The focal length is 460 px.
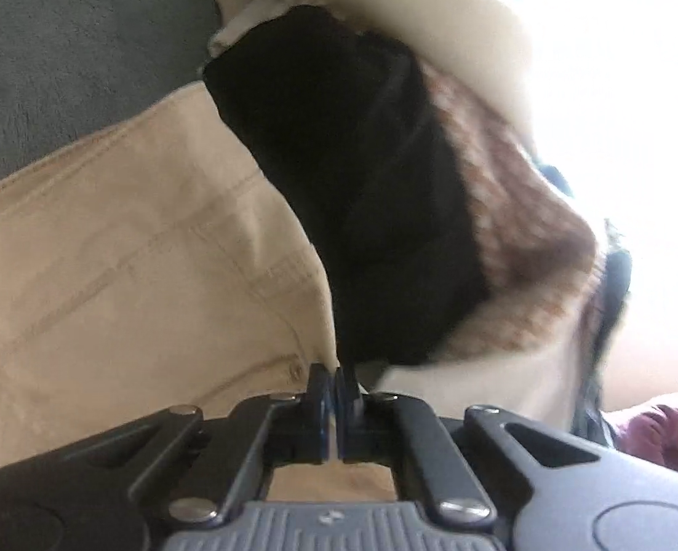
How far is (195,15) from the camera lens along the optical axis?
0.20m

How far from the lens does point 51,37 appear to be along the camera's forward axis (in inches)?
5.49

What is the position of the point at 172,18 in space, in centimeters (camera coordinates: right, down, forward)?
(-8.2, -12.7, 19.1)

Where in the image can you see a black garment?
(357, 168)

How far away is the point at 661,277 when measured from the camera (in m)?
1.67

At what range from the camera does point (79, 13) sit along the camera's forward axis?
0.15 m

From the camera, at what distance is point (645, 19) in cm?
140.5

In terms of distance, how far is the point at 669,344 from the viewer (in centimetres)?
168.9

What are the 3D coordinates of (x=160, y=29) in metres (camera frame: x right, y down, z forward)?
(-0.085, -0.118, 0.185)

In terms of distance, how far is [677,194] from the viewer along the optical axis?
5.170ft

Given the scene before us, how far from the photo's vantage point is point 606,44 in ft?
4.97
